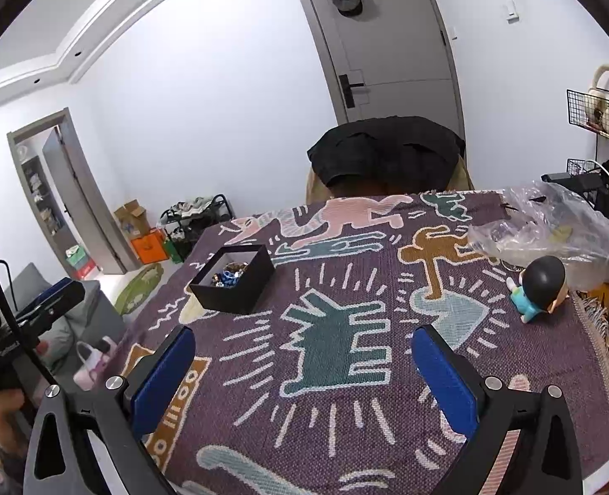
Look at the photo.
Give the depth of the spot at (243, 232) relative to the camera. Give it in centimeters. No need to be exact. 66 centimetres
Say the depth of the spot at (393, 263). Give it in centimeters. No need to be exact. 41 centimetres
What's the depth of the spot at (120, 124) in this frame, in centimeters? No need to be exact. 178 centimetres
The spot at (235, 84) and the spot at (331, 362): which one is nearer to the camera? The spot at (331, 362)
